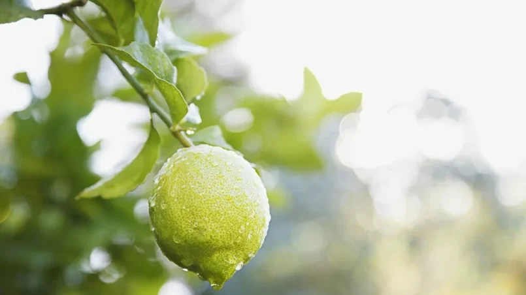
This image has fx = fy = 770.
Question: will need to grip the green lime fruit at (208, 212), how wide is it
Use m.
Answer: About 0.057 m.

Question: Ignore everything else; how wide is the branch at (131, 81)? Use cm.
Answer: About 0.3 cm.

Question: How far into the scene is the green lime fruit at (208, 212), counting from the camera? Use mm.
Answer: About 365 mm.

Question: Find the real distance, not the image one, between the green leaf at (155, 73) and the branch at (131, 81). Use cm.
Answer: About 3.6 cm.

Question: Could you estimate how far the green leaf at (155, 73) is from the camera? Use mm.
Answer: About 371 mm.

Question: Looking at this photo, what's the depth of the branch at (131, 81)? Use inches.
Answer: About 15.8 in.

